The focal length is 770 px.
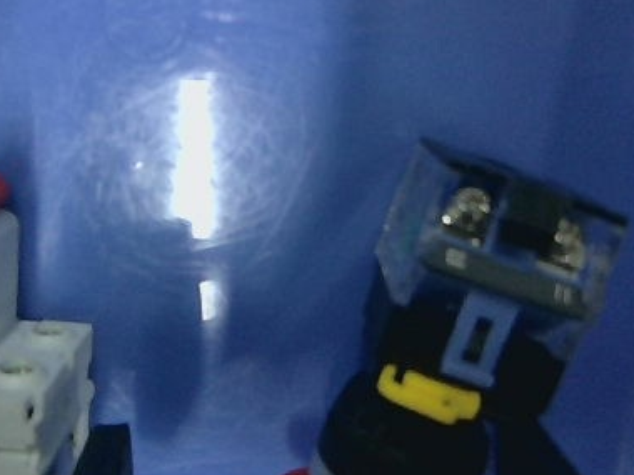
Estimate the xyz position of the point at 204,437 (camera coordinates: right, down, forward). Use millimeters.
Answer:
(-24, 42, 164)

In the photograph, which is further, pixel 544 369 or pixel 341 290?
pixel 341 290

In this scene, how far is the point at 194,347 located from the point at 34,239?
0.039 meters

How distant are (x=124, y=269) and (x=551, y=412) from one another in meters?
0.090

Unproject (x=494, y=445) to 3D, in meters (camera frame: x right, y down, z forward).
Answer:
(0.034, 0.040, 0.158)

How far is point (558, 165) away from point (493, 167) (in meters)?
0.025

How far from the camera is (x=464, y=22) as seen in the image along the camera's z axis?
14.4 centimetres

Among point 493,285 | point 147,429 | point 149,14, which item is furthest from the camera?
point 147,429

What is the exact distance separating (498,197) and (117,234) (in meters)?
0.075

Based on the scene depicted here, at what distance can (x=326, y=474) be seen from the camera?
0.129 meters

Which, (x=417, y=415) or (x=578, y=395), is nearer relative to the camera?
(x=417, y=415)

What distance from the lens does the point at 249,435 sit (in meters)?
0.164

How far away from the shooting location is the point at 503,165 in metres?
0.145

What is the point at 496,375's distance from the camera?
0.411 ft

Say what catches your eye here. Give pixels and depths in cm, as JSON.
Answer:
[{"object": "blue tray", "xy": [214, 24], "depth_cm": 14.3}, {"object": "button", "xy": [462, 342], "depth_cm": 12.3}]

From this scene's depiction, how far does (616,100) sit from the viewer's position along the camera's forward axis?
148 mm

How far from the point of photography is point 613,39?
0.145 metres

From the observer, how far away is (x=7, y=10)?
0.141 m
